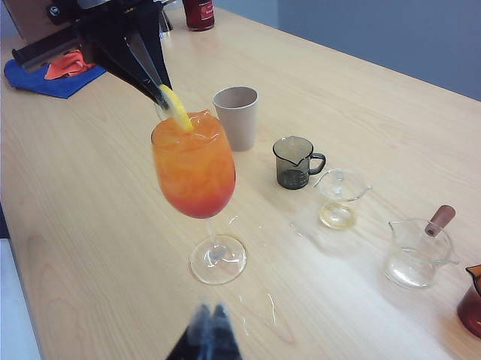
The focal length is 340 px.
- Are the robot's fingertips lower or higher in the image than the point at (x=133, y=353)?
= higher
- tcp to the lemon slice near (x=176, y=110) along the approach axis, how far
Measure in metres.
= 0.229
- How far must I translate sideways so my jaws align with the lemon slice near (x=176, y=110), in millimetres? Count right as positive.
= -57
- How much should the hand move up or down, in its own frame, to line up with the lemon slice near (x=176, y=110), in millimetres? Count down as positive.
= 26
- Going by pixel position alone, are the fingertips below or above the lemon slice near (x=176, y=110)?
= below
